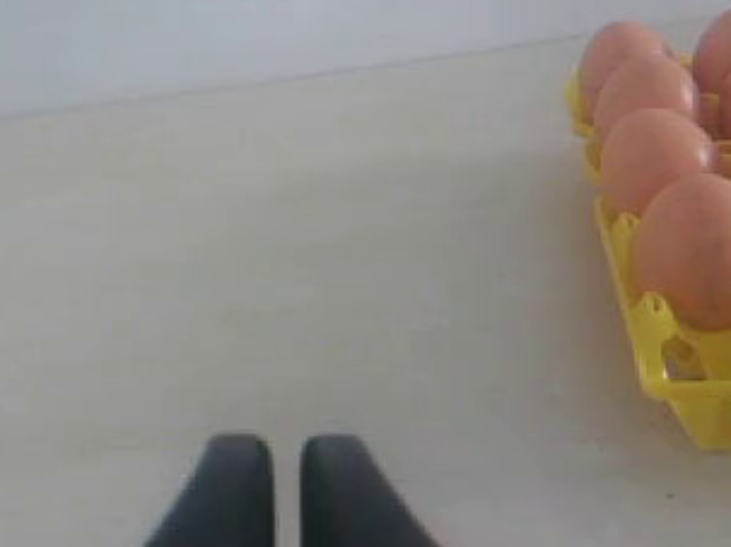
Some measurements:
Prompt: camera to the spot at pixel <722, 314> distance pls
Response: Roughly 31.8 cm.

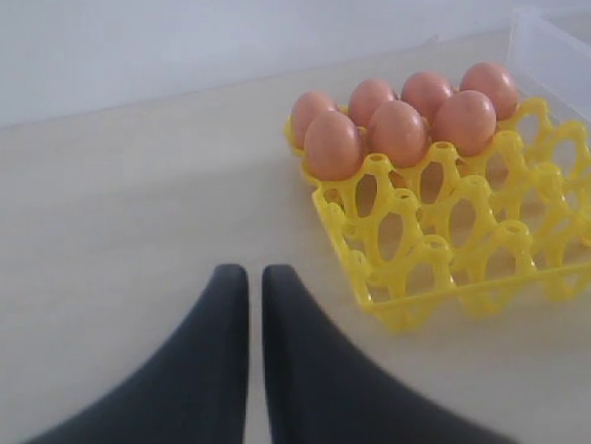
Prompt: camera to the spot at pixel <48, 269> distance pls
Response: Roughly 43.5 cm.

